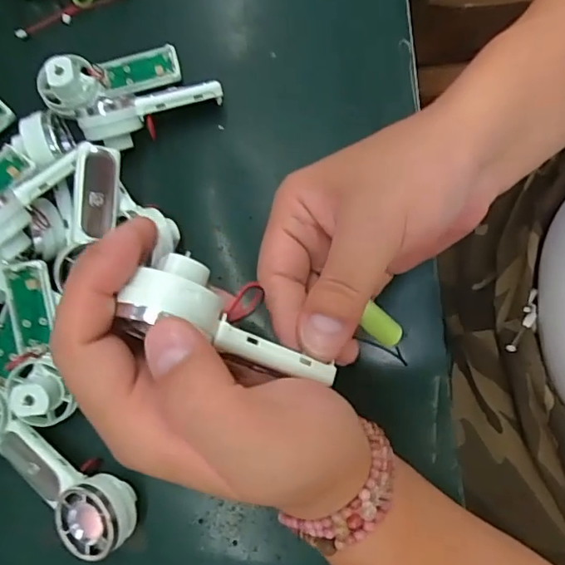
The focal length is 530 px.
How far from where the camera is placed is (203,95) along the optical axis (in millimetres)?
345

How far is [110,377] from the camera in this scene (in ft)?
0.58

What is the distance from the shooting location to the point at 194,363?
0.16 m

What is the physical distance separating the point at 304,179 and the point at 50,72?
0.673 ft

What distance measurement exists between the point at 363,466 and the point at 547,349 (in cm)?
26.7

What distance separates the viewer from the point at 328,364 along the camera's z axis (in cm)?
22.1

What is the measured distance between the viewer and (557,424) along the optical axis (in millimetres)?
387

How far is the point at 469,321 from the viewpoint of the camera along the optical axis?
1.537 feet

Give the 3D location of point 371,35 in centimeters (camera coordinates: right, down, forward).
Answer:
(7.5, -20.6, 44.3)

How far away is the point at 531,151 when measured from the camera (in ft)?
0.88

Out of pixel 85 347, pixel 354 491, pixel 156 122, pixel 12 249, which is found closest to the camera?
pixel 85 347

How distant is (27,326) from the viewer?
306 mm

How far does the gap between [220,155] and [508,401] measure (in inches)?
11.98

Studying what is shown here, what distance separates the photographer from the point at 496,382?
0.45 meters

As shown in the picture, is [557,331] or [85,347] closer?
[85,347]

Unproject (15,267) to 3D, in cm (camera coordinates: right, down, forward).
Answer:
(-15.0, -0.8, 29.7)

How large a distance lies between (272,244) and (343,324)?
0.05 m

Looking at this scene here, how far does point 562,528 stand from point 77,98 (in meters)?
0.47

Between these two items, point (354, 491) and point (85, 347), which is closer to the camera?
point (85, 347)

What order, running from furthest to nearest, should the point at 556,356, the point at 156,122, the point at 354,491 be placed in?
1. the point at 556,356
2. the point at 156,122
3. the point at 354,491

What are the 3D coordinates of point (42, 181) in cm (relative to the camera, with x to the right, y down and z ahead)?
(-13.5, -5.7, 29.9)

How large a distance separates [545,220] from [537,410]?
0.497 ft

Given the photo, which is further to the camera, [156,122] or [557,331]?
[557,331]
